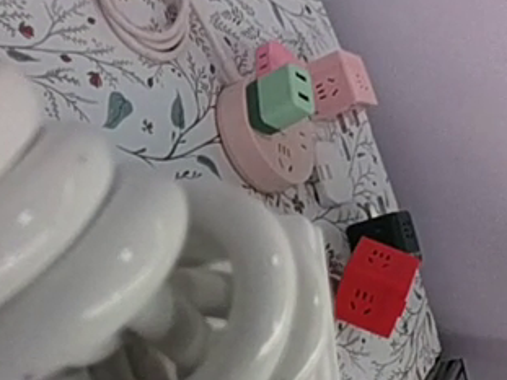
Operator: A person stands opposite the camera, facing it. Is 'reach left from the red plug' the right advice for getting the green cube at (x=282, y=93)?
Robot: No.
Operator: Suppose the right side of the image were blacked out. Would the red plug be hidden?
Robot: Yes.
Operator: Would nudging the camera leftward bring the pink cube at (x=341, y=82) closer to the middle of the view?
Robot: No.
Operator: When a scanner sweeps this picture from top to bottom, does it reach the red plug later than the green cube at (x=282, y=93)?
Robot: Yes.
